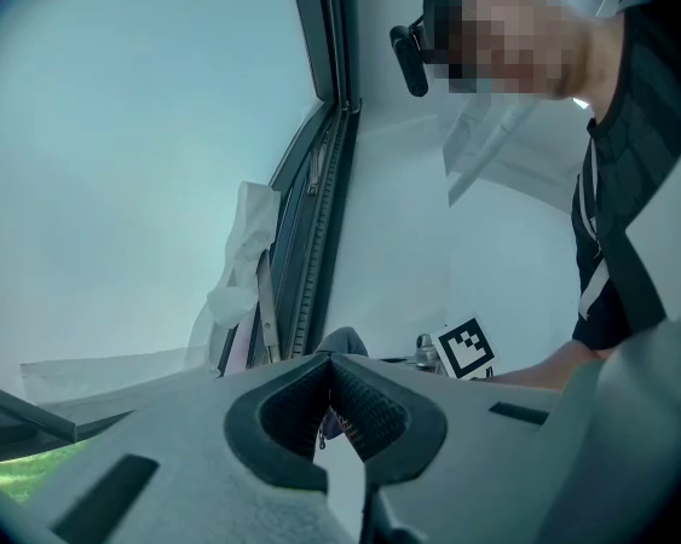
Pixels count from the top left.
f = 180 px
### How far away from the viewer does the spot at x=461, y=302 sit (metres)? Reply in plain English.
The distance from the camera to the spot at x=461, y=302 is 1.186 metres.

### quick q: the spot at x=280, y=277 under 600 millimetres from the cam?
Yes

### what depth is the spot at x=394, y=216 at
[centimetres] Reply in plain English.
From the lens, the spot at x=394, y=216 is about 40.5 centimetres away.

